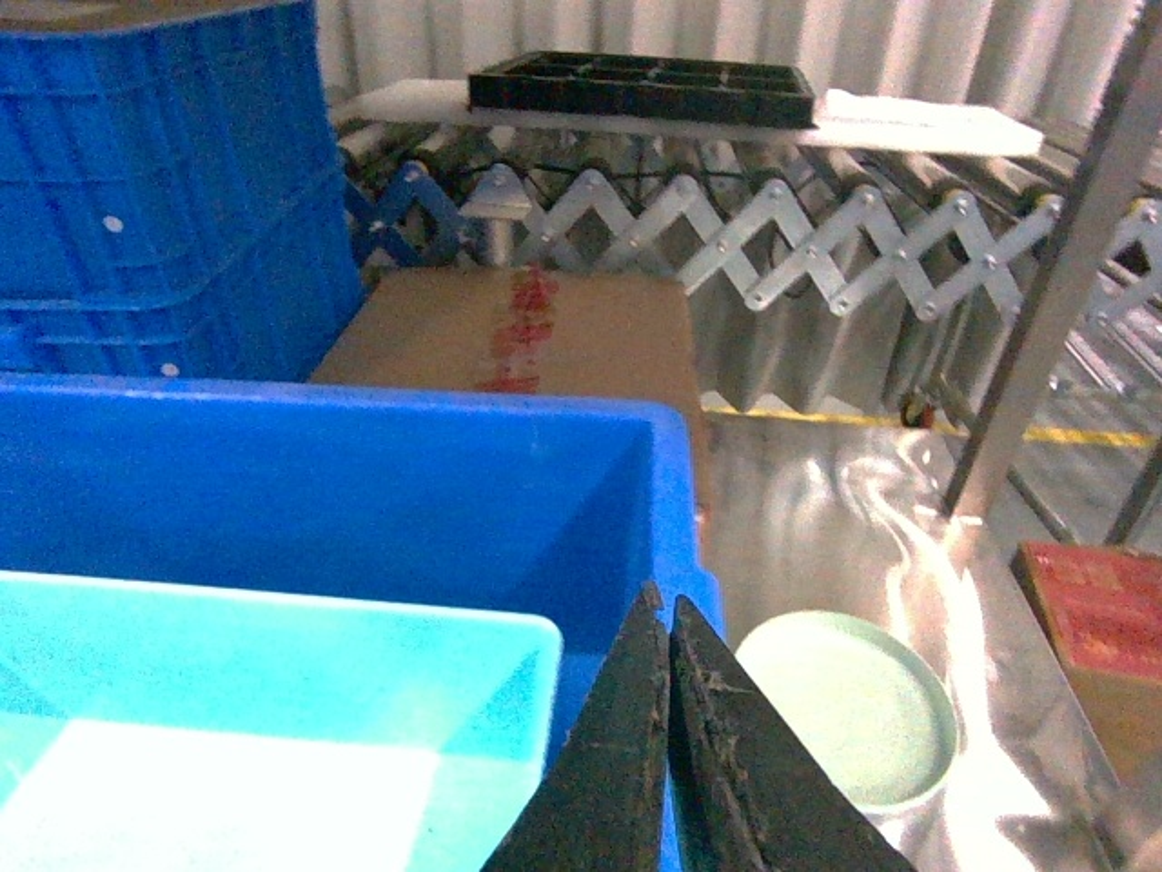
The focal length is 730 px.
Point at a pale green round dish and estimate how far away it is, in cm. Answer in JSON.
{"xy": [846, 709], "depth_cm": 67.1}
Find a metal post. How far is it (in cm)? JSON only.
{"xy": [1061, 271], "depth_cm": 67.5}
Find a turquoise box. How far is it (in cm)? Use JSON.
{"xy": [275, 727], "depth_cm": 39.0}
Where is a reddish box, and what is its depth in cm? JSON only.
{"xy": [1097, 618], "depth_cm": 84.2}
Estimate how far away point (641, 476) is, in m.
0.360
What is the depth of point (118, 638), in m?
0.357
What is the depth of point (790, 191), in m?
0.915
